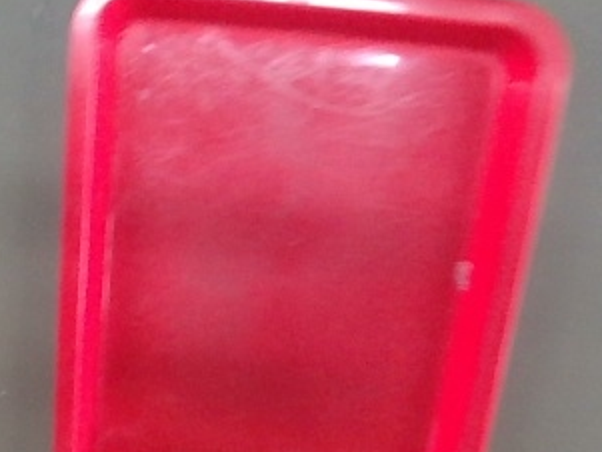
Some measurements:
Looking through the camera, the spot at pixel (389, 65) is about 46.6 cm away.
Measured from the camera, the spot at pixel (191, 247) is 47.3 cm away.
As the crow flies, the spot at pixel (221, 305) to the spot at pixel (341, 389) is 9.5 cm.
